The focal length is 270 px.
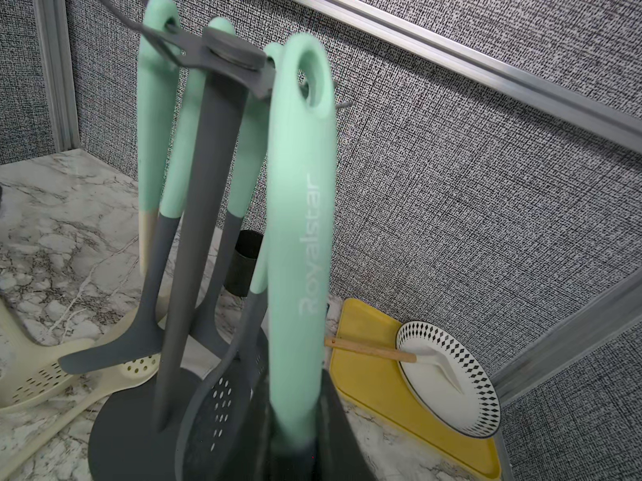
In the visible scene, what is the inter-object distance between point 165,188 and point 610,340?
658 mm

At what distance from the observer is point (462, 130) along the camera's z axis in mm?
456

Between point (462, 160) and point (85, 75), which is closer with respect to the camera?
point (462, 160)

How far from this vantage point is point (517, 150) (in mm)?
443

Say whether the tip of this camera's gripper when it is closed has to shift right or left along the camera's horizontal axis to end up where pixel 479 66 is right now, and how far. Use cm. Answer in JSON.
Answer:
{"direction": "right", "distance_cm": 22.6}

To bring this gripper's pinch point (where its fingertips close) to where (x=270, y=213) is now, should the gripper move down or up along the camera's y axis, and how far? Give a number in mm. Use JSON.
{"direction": "up", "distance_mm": 54}

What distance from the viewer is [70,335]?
1.189ft

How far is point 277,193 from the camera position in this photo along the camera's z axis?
62 mm

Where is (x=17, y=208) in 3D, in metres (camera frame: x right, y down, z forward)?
(-0.596, -0.059, 0.469)

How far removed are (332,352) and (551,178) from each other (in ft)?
1.447

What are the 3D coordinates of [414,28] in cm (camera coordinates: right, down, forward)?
(13.0, -28.1, 39.0)

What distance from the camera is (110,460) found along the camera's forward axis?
0.291 metres

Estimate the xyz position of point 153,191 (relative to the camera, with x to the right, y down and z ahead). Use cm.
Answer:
(-8.6, -2.3, 12.9)

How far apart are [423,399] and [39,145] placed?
1057 mm

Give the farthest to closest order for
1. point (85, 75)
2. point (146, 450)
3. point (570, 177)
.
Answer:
1. point (85, 75)
2. point (570, 177)
3. point (146, 450)

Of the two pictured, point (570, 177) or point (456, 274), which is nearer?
point (570, 177)

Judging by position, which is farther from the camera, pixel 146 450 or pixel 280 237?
pixel 146 450

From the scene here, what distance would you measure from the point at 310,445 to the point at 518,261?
1.847 feet

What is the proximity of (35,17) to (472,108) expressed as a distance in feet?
2.953

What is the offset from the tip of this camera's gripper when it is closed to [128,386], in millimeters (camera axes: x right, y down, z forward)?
(-253, 136, 249)

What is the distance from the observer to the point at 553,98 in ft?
1.248

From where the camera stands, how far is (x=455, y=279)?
569 millimetres

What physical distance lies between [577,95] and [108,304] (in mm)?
732

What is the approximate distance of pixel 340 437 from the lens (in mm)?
66

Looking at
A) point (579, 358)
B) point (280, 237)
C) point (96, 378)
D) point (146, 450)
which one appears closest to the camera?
point (280, 237)

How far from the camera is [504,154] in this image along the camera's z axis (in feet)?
1.476

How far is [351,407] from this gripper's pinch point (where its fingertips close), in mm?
422
